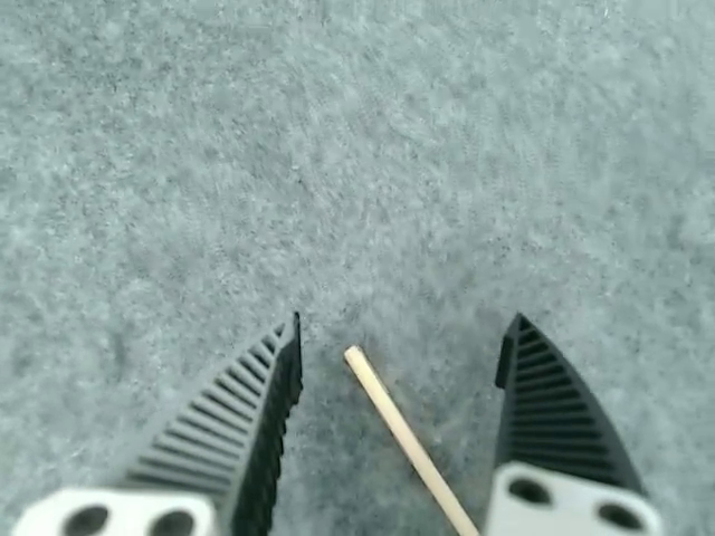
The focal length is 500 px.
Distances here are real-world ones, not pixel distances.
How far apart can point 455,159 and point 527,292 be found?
0.194 ft

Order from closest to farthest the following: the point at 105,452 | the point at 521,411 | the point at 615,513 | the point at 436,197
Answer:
1. the point at 615,513
2. the point at 521,411
3. the point at 105,452
4. the point at 436,197

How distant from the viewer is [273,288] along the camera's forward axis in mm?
170

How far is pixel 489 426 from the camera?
6.93 inches

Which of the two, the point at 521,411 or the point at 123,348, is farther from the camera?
the point at 123,348

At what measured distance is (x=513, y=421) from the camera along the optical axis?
0.09m

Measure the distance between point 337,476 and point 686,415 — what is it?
0.14 meters

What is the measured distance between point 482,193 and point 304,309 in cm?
8.5

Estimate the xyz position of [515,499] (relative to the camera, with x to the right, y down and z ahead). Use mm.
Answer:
(23, 33, 73)

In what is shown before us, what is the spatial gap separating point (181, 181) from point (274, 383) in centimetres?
9.6

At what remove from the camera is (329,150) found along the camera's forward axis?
0.614ft

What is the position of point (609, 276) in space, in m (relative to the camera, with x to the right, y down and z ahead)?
(0.102, 0.003, 0.204)

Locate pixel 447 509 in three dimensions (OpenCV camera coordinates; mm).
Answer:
(29, 78, 164)

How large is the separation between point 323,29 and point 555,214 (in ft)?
0.39

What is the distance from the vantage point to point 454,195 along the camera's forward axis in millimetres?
196

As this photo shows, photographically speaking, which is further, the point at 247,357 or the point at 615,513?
the point at 247,357

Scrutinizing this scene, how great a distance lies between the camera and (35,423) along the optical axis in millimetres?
145

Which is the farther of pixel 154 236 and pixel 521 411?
pixel 154 236

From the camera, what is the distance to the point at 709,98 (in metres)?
0.24

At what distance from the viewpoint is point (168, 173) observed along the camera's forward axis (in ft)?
0.56

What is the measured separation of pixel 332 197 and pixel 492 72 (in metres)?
0.09

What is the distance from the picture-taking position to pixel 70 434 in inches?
5.75

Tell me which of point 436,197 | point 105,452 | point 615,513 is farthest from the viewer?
point 436,197
